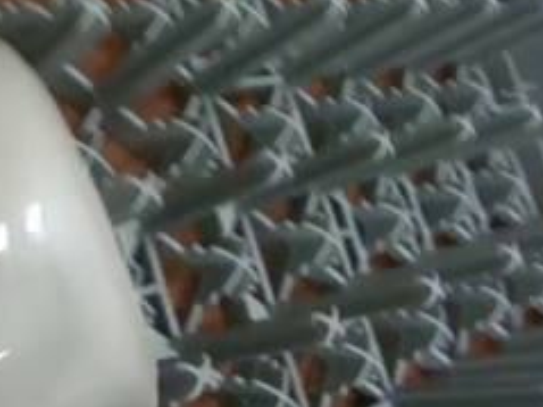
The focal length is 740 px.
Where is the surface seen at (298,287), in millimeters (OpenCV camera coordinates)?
(10, 38, 342)

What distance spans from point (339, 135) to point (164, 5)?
10.9 centimetres

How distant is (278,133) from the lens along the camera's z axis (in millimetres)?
354

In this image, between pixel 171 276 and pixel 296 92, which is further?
pixel 296 92

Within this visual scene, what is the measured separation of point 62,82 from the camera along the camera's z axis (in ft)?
0.958

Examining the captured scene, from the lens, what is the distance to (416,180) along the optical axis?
40.2cm

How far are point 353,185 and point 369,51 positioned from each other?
0.253 ft

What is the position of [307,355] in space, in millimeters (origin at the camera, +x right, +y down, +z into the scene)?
(14, 65, 329)

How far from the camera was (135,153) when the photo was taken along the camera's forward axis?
1.019 ft

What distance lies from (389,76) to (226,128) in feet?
0.392

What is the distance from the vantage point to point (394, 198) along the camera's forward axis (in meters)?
0.383

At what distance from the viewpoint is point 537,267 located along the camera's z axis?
0.440 metres

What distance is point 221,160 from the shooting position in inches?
12.98

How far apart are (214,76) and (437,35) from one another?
13.2cm

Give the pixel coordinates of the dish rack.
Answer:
[391, 137]

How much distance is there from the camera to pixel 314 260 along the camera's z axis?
1.101ft
